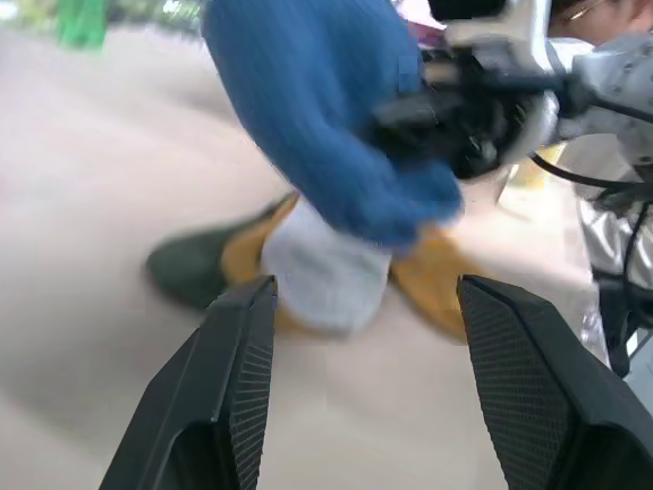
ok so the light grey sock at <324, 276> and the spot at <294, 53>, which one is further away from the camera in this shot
The light grey sock at <324, 276>
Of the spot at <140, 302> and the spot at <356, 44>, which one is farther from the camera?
The spot at <140, 302>
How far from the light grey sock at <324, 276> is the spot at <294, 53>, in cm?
Roughly 14.4 cm
